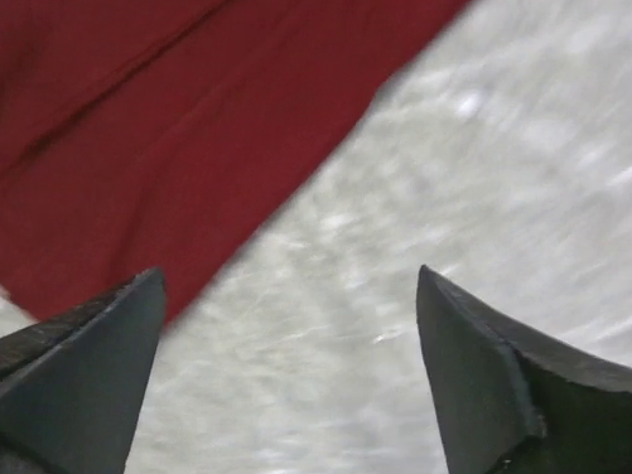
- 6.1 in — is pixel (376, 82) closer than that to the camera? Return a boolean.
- False
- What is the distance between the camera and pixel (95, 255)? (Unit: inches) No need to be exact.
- 13 in
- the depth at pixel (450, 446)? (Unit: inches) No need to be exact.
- 5 in
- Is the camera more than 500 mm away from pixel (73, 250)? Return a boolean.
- False
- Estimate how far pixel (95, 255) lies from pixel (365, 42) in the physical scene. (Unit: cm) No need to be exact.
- 24 cm
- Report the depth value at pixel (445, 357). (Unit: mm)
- 120 mm
